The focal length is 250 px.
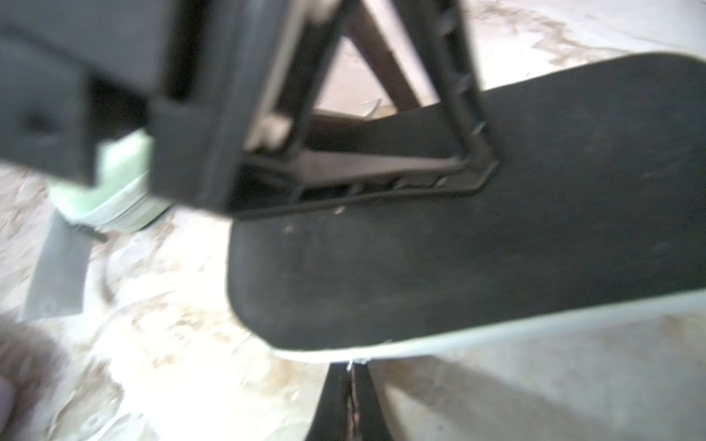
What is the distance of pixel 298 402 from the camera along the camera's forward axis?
97 millimetres

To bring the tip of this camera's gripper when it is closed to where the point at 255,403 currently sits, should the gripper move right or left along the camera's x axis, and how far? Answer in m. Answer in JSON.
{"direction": "left", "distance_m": 0.038}

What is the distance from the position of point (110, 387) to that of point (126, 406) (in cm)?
1.6

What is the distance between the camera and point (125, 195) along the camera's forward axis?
0.141m

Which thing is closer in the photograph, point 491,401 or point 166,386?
point 491,401

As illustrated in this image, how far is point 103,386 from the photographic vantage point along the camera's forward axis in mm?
120

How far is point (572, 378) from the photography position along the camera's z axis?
0.082 metres

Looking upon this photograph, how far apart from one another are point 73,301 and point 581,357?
0.232 meters

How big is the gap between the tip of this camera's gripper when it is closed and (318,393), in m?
0.018

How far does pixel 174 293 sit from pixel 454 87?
158mm

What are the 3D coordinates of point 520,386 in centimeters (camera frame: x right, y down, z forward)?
(5.9, 5.3, 8.4)

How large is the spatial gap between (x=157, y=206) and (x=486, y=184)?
185 mm

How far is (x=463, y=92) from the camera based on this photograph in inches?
2.48

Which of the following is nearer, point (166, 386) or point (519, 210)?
point (519, 210)

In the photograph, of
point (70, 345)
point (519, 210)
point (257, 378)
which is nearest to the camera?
point (519, 210)

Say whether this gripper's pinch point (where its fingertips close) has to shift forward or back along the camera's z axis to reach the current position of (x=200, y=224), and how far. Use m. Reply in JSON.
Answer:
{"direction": "forward", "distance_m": 0.060}

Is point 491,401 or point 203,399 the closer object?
point 491,401

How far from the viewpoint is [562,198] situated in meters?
0.077

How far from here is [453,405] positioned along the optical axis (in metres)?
0.086

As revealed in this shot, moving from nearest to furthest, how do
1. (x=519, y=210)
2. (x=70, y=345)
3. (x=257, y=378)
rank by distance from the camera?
(x=519, y=210) < (x=257, y=378) < (x=70, y=345)

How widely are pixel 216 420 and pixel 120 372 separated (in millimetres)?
62

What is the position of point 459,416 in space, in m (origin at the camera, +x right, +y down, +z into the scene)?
(0.038, 0.063, 0.084)

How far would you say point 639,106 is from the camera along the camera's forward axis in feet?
0.274

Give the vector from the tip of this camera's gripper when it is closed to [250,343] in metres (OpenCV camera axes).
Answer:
(-0.045, 0.002, 0.017)

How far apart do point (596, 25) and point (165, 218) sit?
303mm

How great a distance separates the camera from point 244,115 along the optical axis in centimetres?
3.9

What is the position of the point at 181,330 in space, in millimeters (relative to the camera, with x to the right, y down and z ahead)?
(-83, 52, 124)
